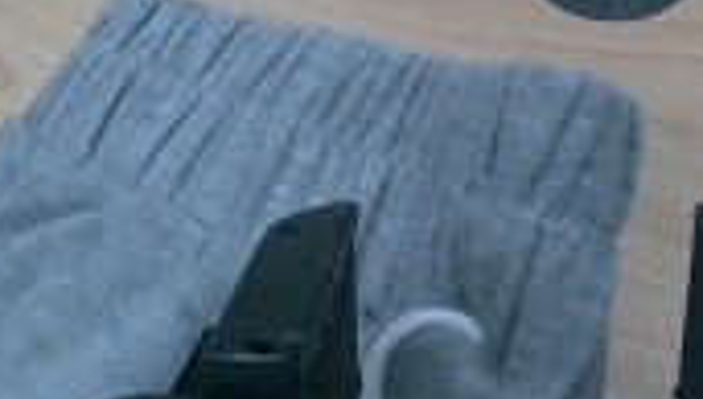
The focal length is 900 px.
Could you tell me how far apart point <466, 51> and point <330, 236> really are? 5.9 in
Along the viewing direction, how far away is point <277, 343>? 3.0 in
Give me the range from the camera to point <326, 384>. 3.3 in
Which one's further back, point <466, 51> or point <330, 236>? point <466, 51>
